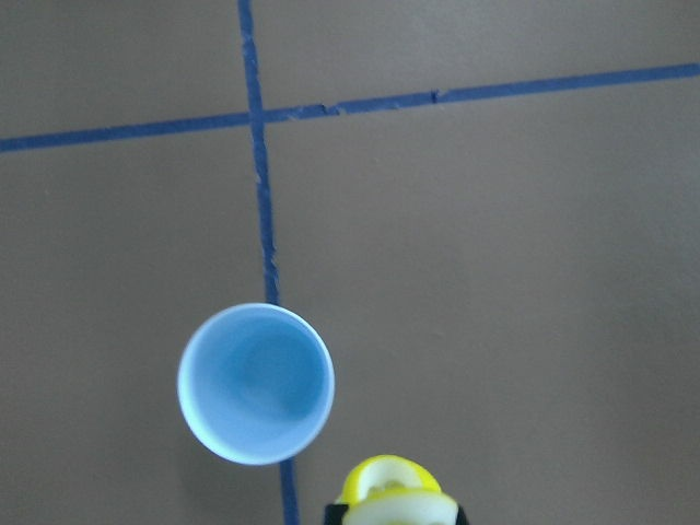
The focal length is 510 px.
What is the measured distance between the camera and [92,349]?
336 millimetres

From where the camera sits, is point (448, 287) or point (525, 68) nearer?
point (448, 287)

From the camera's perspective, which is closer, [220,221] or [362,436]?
[362,436]

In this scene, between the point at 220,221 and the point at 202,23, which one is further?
the point at 202,23

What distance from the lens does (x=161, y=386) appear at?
0.332m

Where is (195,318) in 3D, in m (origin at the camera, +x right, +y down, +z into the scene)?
(-0.104, 0.039, 0.338)

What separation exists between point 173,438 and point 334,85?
26.4 centimetres

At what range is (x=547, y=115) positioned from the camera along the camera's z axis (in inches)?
14.14

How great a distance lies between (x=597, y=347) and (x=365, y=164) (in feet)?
0.651

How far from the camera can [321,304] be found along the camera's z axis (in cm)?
33.9

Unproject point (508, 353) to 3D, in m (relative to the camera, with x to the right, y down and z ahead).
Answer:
(0.104, 0.061, 0.334)

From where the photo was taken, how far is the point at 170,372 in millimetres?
334

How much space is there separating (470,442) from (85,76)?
36.9 cm

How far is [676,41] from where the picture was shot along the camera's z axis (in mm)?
369

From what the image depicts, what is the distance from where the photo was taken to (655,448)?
32.6 cm

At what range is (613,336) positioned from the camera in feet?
1.104

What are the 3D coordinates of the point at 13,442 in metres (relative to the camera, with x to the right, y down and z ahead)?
(-0.220, 0.118, 0.327)

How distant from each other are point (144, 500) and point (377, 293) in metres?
0.199

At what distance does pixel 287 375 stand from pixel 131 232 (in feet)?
0.476

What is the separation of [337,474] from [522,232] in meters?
0.202

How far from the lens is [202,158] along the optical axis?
0.355 m
